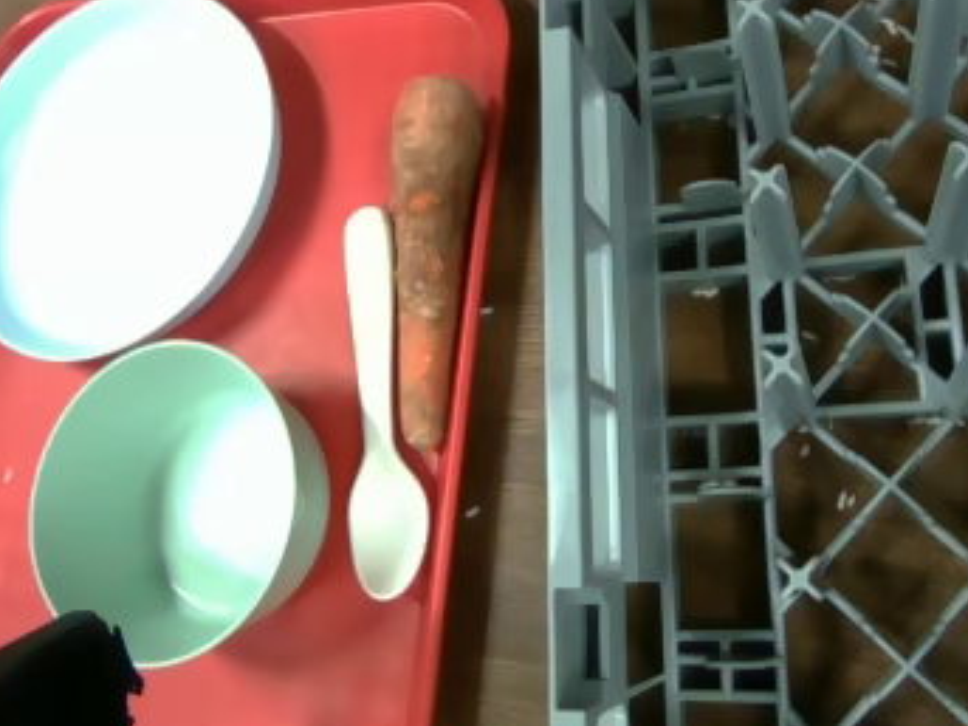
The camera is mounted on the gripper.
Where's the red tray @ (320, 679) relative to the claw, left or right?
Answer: Left.
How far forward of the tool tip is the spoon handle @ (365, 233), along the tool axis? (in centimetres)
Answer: About 29.1 cm.
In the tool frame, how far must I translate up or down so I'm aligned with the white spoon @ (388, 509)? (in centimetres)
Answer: Down: 13.7 cm.
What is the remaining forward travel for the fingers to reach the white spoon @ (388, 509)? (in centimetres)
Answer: About 21.5 cm.
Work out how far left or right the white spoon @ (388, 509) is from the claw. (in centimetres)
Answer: Left: 6.4 cm.
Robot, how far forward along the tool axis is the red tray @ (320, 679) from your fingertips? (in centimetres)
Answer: About 18.9 cm.
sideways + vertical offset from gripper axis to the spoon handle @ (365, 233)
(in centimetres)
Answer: Left: 8.0 cm, down: 5.2 cm.
